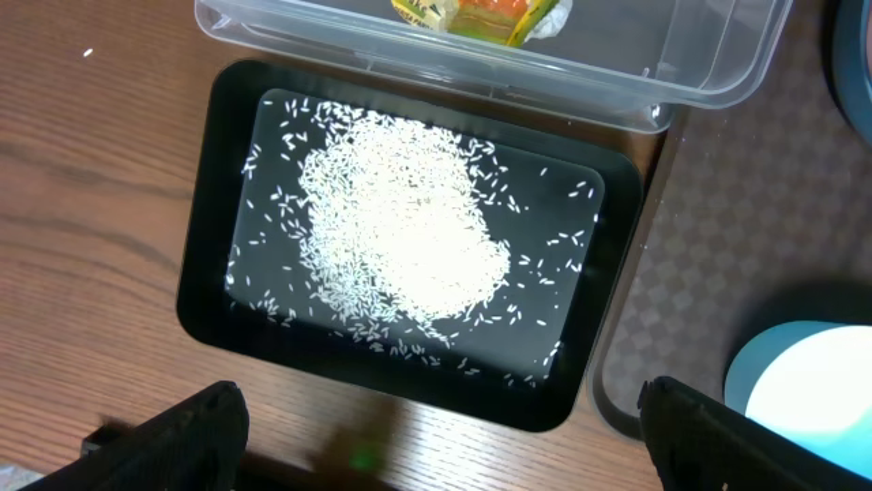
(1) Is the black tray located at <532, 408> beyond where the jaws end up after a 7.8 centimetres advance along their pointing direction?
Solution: Yes.
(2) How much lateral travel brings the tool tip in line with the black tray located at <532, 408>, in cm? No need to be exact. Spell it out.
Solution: Seven centimetres to the right.
